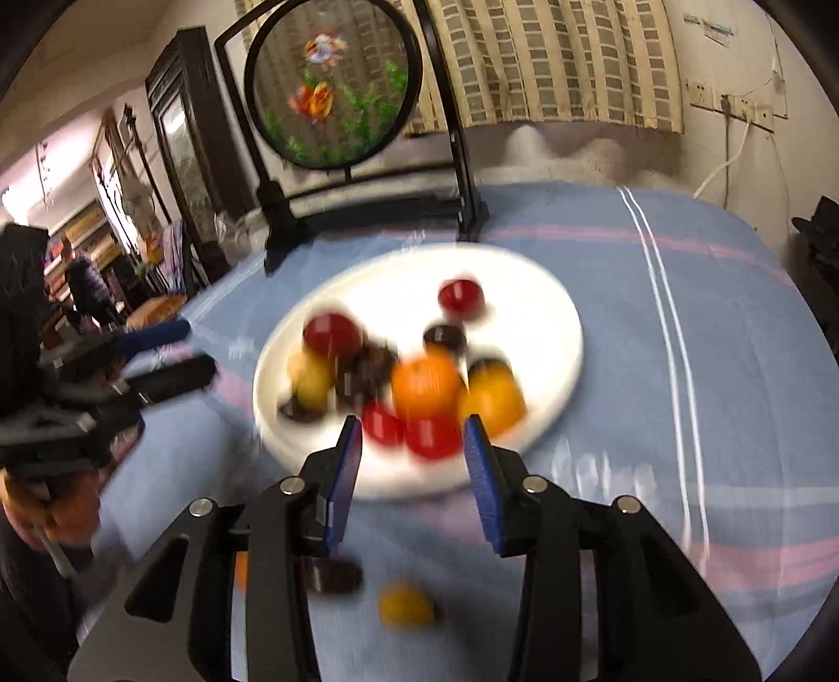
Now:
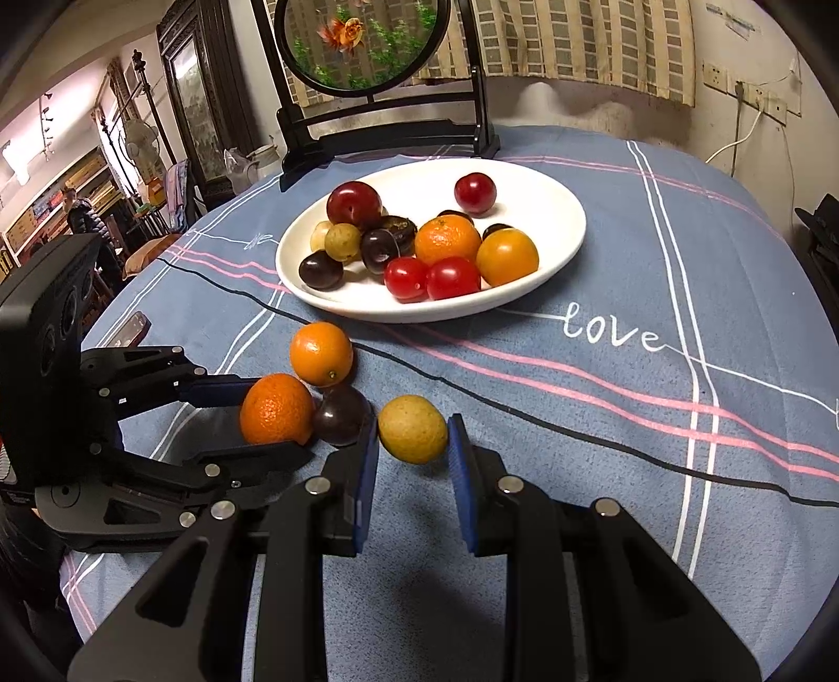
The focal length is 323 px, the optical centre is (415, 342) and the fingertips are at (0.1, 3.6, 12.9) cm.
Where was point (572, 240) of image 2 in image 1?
[567, 359]
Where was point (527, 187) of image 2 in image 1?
[517, 282]
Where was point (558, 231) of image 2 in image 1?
[551, 346]
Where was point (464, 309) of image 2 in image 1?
[444, 483]
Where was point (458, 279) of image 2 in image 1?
[437, 441]
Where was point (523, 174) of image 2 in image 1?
[511, 264]
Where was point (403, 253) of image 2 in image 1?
[381, 394]
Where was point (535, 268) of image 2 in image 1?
[521, 416]
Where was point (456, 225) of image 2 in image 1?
[434, 369]
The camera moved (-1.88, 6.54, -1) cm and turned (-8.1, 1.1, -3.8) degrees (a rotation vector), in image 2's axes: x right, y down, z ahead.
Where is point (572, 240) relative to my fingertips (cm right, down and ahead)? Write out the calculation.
Same point in image 1: (567, 359)
Lens distortion: too large to triangulate
Depth by eye ≈ 18.8 cm
Right of the camera ≈ 10.4 cm
Down from the camera ≈ -6.8 cm
Offset = (right, down, depth) - fingertips = (10.4, -6.8, 18.8) - (0.1, 3.6, 12.9) = (10.3, -10.4, 5.9) cm
Between the fingers? no
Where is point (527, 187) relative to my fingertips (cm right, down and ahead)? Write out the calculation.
Same point in image 1: (517, 282)
Lens distortion: too large to triangulate
Depth by eye ≈ 26.8 cm
Right of the camera ≈ 10.7 cm
Down from the camera ≈ -14.7 cm
Offset = (right, down, depth) - fingertips = (10.7, -14.7, 26.8) - (0.1, 3.6, 12.9) = (10.6, -18.3, 13.9) cm
Between the fingers? no
